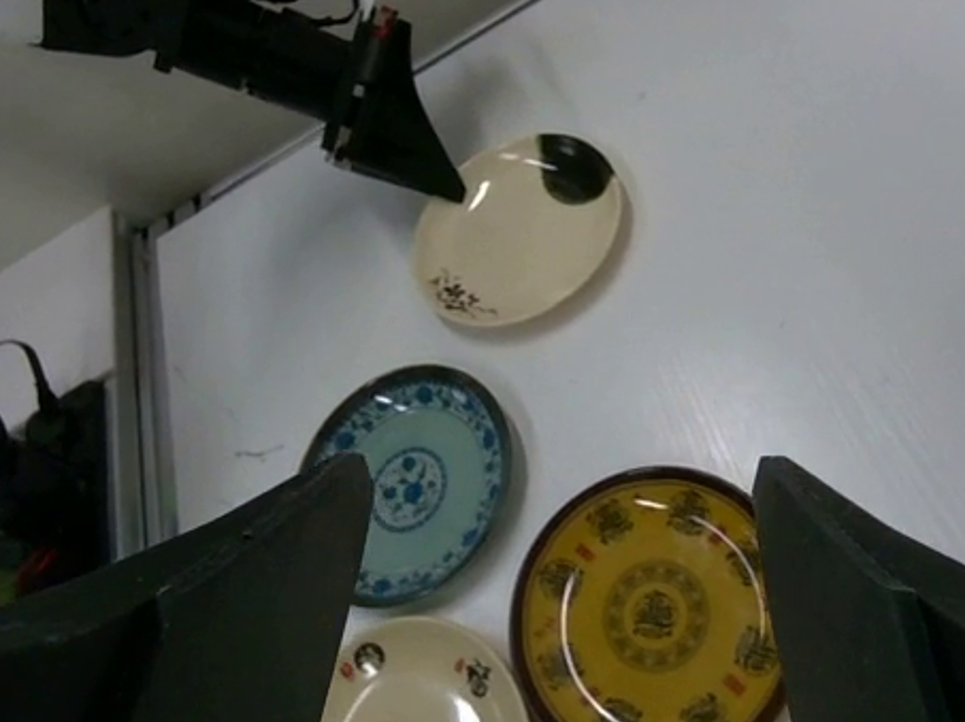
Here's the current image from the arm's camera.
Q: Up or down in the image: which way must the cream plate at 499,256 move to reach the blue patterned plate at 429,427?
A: down
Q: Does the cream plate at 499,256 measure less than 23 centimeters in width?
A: yes
